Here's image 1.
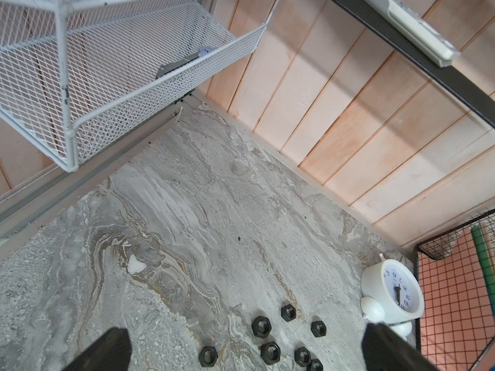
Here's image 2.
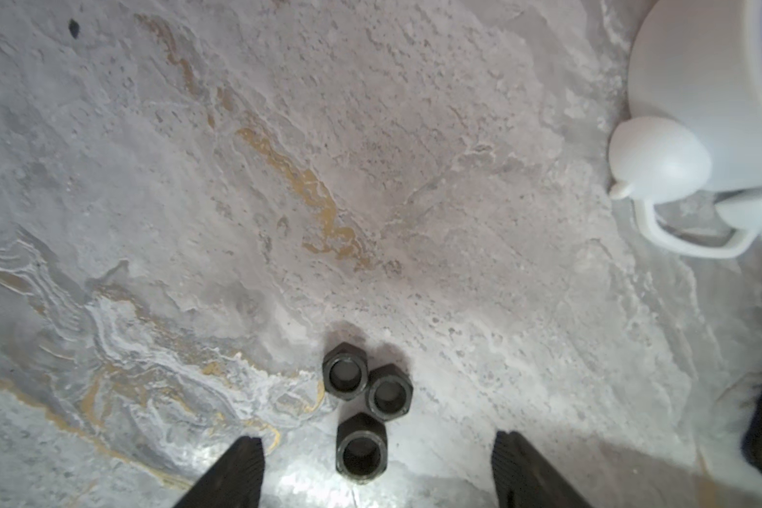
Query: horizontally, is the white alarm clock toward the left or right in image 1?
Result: right
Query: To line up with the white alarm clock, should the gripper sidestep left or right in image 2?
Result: right
